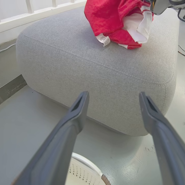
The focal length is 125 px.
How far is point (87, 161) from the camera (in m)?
0.30
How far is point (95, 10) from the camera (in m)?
0.31
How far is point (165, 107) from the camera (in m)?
0.35
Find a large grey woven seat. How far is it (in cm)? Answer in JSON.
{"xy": [99, 72], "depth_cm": 33.0}
